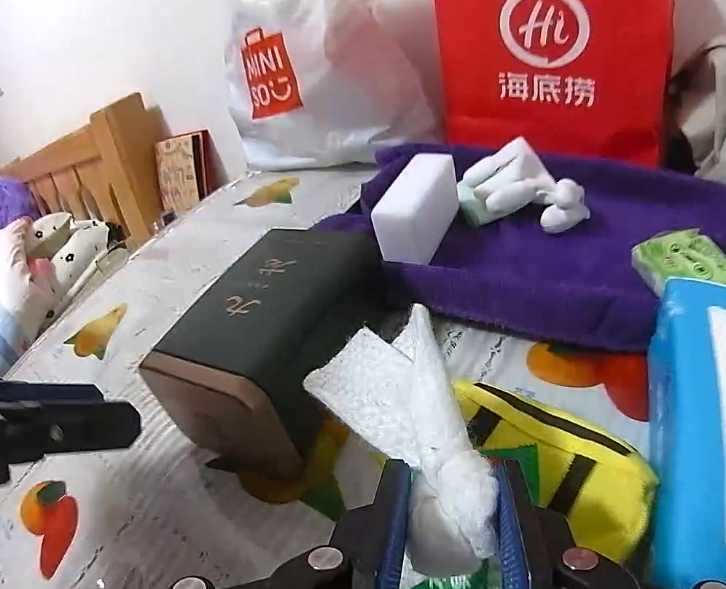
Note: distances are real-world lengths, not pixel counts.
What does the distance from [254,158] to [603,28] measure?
43.2 centimetres

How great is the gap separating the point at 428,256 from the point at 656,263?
0.494 feet

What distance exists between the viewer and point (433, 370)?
0.432ft

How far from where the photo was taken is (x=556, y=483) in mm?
144

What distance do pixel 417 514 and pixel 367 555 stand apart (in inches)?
1.26

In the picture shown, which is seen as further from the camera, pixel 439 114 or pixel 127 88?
pixel 127 88

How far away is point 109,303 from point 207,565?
29.6cm

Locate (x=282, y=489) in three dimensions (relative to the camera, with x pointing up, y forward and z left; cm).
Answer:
(-9.0, 19.6, 4.1)

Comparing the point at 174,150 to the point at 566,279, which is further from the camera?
the point at 174,150

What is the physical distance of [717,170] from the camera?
0.309 metres

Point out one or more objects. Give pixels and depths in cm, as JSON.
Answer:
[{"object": "purple towel", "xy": [588, 256], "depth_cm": 28.6}, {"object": "white sponge block", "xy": [415, 212], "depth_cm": 27.7}, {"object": "white tissue", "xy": [423, 417], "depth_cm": 12.3}, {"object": "yellow pouch", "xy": [559, 453], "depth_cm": 15.2}]

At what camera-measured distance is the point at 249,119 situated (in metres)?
0.504

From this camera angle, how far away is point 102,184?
39.76 inches

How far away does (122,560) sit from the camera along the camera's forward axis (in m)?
0.175

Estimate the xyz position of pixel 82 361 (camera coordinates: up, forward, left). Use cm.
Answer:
(-4.4, 32.0, 23.8)

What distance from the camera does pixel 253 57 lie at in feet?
1.440

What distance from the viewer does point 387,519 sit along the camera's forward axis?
3.42 inches

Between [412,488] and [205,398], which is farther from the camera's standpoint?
[205,398]
